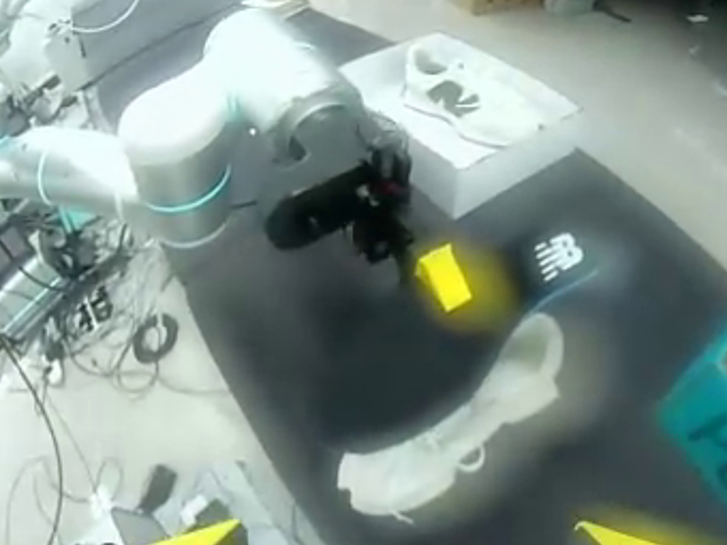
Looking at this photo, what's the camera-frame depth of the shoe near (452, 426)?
16.1 inches
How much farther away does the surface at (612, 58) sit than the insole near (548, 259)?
82.9 inches
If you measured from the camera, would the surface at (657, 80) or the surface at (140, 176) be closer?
the surface at (140, 176)
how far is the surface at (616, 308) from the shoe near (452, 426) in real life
12.4 inches
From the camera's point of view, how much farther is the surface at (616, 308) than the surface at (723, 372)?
8.8 inches
